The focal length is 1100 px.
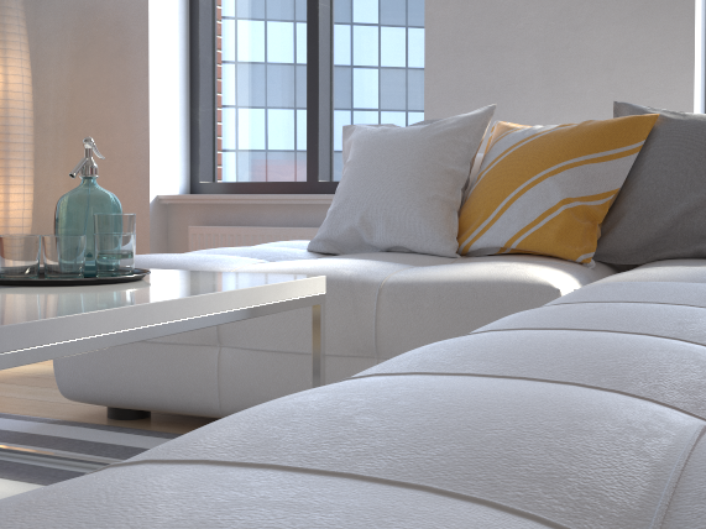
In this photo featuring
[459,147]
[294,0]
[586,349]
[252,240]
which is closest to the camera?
[586,349]

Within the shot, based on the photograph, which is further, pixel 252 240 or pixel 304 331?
pixel 252 240

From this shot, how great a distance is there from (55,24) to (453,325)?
3340 millimetres

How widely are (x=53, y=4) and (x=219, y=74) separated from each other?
2.77ft

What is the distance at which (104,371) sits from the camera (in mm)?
2778

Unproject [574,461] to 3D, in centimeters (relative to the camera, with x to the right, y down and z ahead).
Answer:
(15, 13, 74)

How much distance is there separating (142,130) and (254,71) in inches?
25.1

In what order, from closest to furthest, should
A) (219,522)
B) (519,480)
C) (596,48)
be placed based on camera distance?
(219,522) → (519,480) → (596,48)

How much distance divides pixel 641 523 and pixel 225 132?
4.70 m

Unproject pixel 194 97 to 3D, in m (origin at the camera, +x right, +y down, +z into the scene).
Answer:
(-0.75, -0.80, 5.15)

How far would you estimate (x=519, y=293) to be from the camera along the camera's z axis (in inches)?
92.9

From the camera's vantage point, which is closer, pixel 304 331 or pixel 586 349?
pixel 586 349

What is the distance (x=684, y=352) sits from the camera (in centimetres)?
122

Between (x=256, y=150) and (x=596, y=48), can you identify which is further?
(x=256, y=150)

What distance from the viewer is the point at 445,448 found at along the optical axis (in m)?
0.75

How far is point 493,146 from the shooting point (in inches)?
124

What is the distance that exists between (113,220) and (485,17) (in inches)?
103

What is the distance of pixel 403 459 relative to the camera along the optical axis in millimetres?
731

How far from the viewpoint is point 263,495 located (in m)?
0.62

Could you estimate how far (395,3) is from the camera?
4856 millimetres

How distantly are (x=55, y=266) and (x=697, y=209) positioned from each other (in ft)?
5.51

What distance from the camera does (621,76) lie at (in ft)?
13.2

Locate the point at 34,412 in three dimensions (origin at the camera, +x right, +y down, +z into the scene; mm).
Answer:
(-880, 408, 2983)
